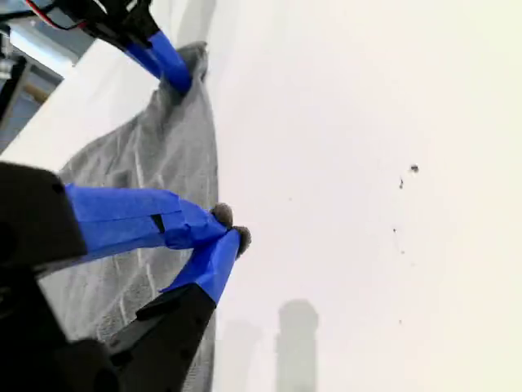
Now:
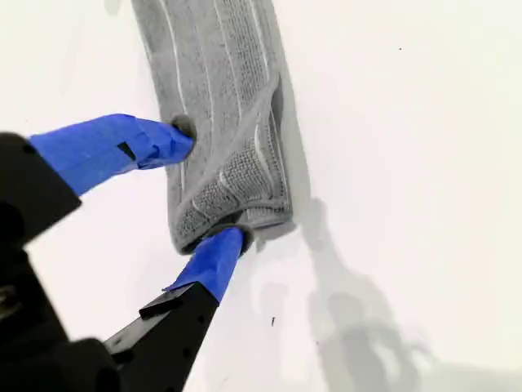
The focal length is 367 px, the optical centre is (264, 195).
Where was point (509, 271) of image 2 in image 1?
out of view
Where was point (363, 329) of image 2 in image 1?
out of view
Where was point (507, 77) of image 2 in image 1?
[347, 223]
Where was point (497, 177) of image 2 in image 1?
[327, 307]
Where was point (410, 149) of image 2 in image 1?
[273, 268]
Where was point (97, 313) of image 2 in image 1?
out of view
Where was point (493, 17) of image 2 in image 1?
[345, 174]
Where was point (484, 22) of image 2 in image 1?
[339, 177]
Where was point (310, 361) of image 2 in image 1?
out of view
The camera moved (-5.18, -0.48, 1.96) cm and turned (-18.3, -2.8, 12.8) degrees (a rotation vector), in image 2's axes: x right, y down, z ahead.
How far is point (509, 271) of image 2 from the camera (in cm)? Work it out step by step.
Match in image 1: out of view, so can't triangulate
Depth by eye ≈ 14.2 cm
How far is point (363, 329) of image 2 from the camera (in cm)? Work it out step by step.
Match in image 1: out of view, so can't triangulate
Depth by eye ≈ 18.8 cm
